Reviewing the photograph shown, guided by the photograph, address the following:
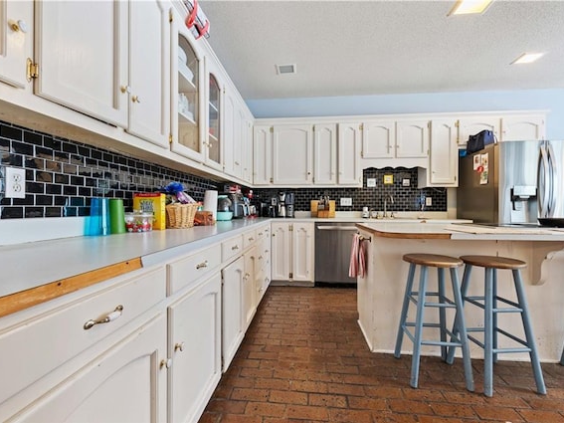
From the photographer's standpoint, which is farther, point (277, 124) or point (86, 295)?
point (277, 124)

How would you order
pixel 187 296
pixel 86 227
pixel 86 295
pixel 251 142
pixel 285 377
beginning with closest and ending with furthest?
pixel 86 295, pixel 187 296, pixel 86 227, pixel 285 377, pixel 251 142

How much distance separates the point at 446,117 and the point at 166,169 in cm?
353

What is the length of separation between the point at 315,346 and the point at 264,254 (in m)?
1.15

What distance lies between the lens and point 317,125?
3861 mm

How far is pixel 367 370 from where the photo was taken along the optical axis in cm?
175

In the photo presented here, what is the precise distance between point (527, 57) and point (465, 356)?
328cm

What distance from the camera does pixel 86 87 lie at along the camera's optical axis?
0.99 m

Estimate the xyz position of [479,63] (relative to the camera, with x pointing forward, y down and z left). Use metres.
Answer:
(3.19, -1.64, -2.19)

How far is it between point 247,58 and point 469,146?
116 inches

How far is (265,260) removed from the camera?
3038 mm

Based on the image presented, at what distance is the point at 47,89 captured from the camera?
0.83 metres

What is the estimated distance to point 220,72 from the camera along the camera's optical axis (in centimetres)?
244

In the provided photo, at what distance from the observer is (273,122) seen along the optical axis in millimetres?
3896

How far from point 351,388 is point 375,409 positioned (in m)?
0.18

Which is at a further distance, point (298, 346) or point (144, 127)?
point (298, 346)

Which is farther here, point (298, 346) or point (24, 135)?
point (298, 346)

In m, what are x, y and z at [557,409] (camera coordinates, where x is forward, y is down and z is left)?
(1.43, 0.98, -1.36)

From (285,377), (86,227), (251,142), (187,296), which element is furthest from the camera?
(251,142)

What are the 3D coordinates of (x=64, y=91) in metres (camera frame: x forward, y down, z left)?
(0.89, -0.39, 0.70)

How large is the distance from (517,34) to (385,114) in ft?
4.89

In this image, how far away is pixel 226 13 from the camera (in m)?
2.30

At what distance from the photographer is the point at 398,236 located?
1.70 m
